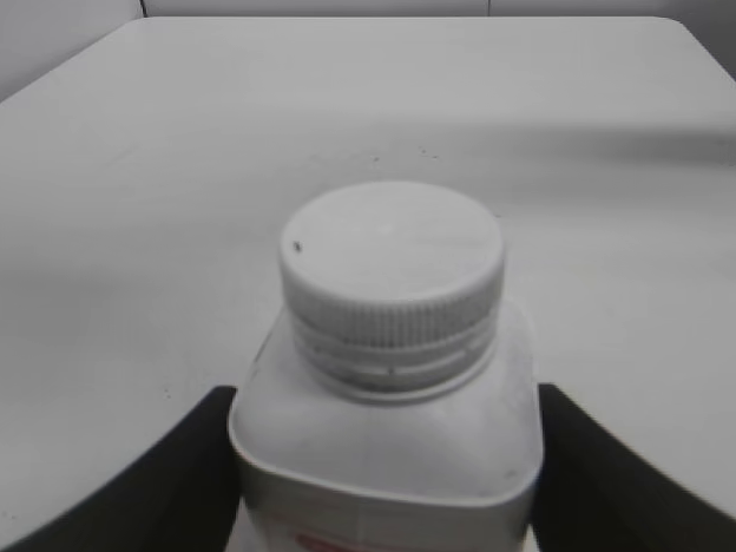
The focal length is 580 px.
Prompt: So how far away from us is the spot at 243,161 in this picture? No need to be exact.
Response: 38 cm

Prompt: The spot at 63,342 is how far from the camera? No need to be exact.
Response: 25 cm

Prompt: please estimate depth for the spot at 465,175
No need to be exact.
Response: 36 cm

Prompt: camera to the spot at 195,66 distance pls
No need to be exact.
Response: 50 cm

